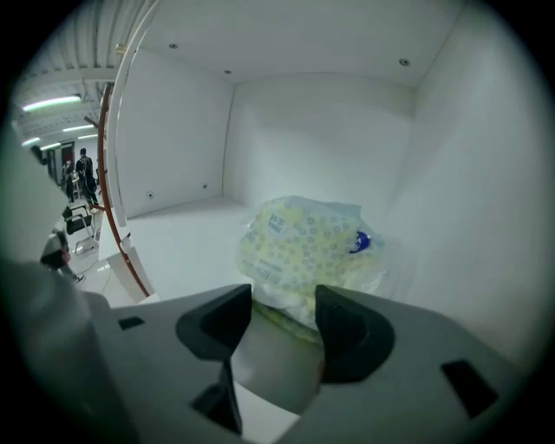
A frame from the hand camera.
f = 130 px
> Which lies at the greater depth: point x=229, y=191 or point x=384, y=152? Reply in plain English.
Depth comparison of point x=229, y=191 and point x=384, y=152: the farther is point x=229, y=191.
> Out of point x=218, y=260 and point x=196, y=227, which is closer in? Reply in plain English.
When point x=218, y=260 and point x=196, y=227 are compared by distance to the camera, the closer is point x=218, y=260.
> Relative to point x=164, y=259, how far back does point x=255, y=126 sit? Reply in plain English.
Relative to the camera, point x=255, y=126 is deeper than point x=164, y=259 by 11.9 cm.
> Work out whether point x=192, y=217 or the white shelf located at x=173, y=251 is the more distant one. Reply in plain English.
Between the white shelf located at x=173, y=251 and point x=192, y=217, the one that lies farther from the camera is point x=192, y=217.
> How far is the white shelf located at x=173, y=251 to point x=164, y=259? Reply in plain English.
The vector from the white shelf located at x=173, y=251 to point x=164, y=259 has a length of 1.8 cm.
> Judging from the image, how far is point x=384, y=152 from point x=192, y=217? Reply in plain English.
Measured point to point, point x=384, y=152 and point x=192, y=217 are 34.6 cm apart.
